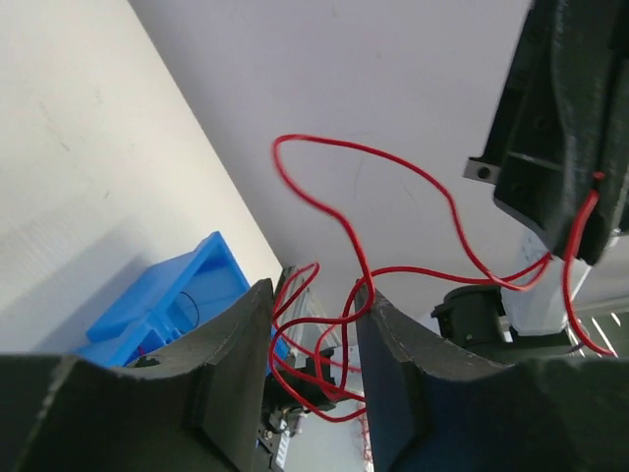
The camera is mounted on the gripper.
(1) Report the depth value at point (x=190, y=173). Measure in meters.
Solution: Roughly 0.633 m
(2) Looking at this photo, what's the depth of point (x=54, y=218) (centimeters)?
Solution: Roughly 39.3 cm
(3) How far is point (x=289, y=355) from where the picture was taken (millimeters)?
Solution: Roughly 763 mm
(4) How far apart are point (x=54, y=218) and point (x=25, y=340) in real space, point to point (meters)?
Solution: Roughly 0.125 m
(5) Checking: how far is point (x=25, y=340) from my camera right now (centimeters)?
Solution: Roughly 33.8 cm
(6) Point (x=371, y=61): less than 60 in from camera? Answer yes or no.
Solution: Yes
